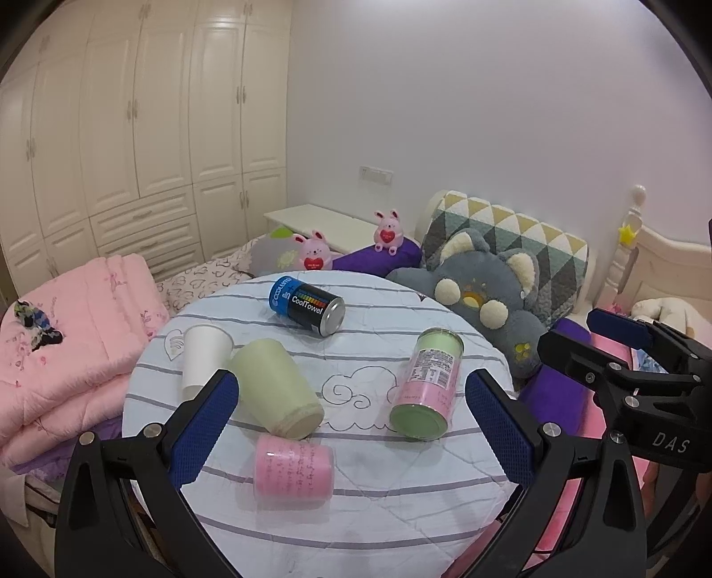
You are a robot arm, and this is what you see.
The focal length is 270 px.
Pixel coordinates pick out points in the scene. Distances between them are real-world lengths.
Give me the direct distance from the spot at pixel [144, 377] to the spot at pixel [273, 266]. Estimated: 999 millimetres.
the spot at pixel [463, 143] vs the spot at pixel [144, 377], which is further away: The farther one is the spot at pixel [463, 143].
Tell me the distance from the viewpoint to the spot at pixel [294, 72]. It's 1560 millimetres away.
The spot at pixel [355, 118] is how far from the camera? 1400 millimetres, roughly.
